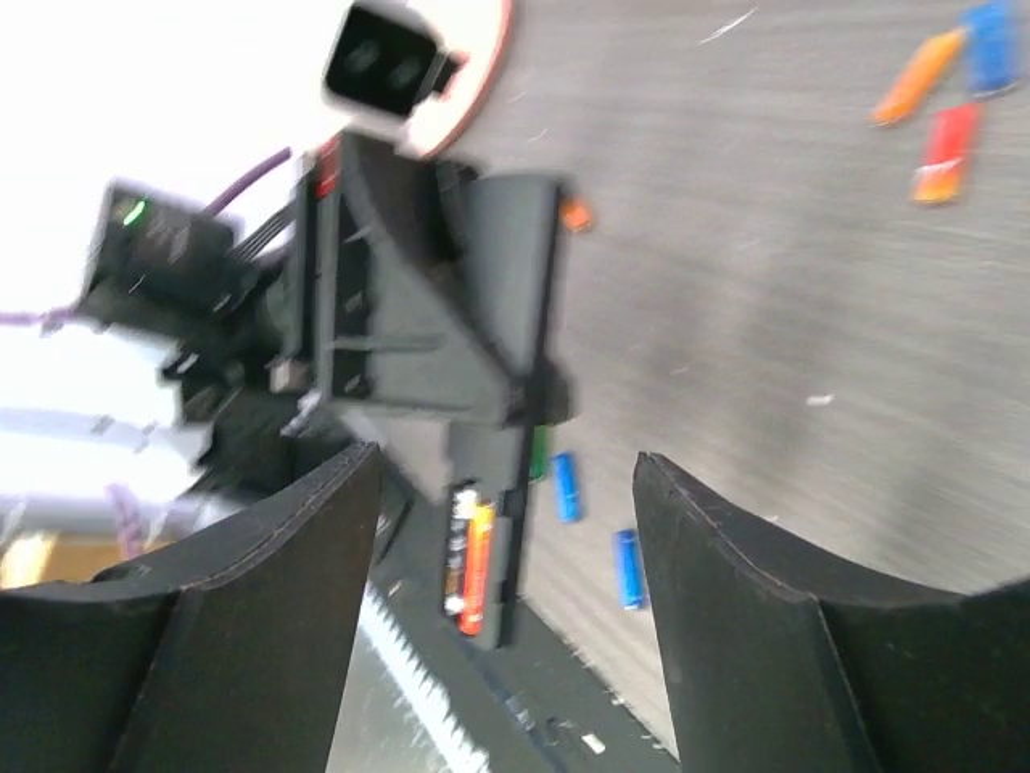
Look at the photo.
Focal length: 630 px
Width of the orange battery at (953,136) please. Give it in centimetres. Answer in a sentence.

The real width of the orange battery at (953,136) is roughly 1.9 centimetres.

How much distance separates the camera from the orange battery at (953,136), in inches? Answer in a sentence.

The camera sees the orange battery at (953,136) at a depth of 10.6 inches.

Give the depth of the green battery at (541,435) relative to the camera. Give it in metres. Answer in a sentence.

The estimated depth of the green battery at (541,435) from the camera is 0.192 metres.

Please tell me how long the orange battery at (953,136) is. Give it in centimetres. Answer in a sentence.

The estimate for the length of the orange battery at (953,136) is 4.2 centimetres.

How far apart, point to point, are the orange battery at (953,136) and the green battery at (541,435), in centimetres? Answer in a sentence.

The distance of the orange battery at (953,136) from the green battery at (541,435) is about 23.2 centimetres.

